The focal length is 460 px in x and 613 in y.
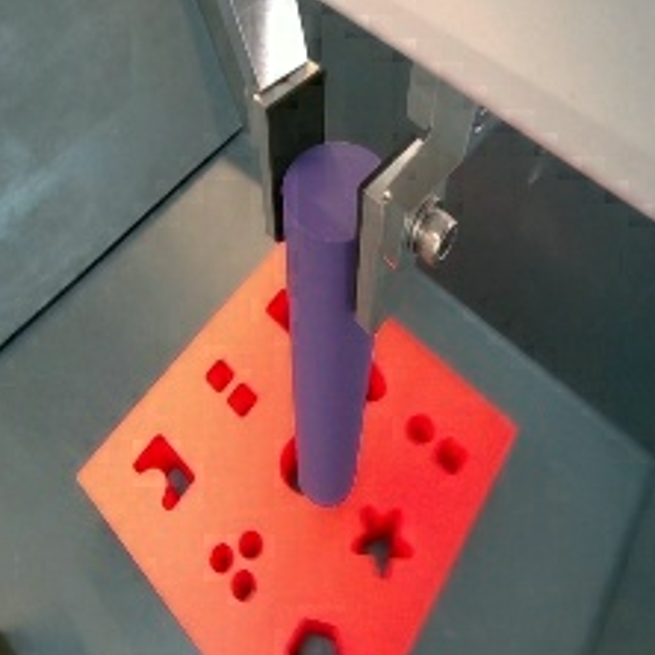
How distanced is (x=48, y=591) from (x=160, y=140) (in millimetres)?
347

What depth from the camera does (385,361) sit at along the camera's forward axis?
36.9 centimetres

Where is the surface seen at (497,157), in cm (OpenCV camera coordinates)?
(12.8, -9.6, 35.2)

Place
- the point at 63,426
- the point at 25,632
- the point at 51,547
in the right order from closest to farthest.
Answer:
1. the point at 25,632
2. the point at 51,547
3. the point at 63,426

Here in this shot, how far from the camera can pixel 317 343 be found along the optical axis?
0.524 ft

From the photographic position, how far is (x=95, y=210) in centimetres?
46.2

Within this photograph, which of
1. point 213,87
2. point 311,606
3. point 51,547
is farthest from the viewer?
point 213,87

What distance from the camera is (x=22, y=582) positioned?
33.4 cm

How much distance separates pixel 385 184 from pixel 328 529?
0.235 m

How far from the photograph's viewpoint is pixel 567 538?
0.363 m

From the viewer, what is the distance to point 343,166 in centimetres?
14.4

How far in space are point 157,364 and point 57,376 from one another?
0.091 m

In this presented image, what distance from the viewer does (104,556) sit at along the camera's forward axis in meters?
0.344

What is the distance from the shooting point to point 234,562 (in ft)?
0.981

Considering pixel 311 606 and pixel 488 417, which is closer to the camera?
pixel 311 606

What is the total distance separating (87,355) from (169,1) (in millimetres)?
308

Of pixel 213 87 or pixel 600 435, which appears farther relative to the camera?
pixel 213 87

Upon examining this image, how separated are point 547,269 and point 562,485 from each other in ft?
0.439

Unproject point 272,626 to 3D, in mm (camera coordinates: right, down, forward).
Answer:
(-34, 141, 283)

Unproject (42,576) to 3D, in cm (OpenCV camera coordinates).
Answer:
(-21.7, 14.2, 33.6)

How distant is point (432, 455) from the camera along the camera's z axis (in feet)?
1.100

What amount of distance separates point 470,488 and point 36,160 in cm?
44.7
